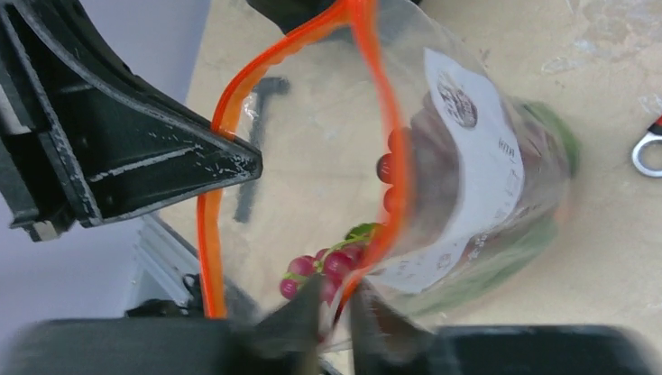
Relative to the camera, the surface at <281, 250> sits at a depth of 51.4 centimeters.
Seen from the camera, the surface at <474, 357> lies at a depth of 3.1 centimeters.
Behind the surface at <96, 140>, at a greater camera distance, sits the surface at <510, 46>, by 16.3 centimeters.
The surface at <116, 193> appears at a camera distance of 19.1 centimeters.
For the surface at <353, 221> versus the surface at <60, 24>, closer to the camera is the surface at <60, 24>.
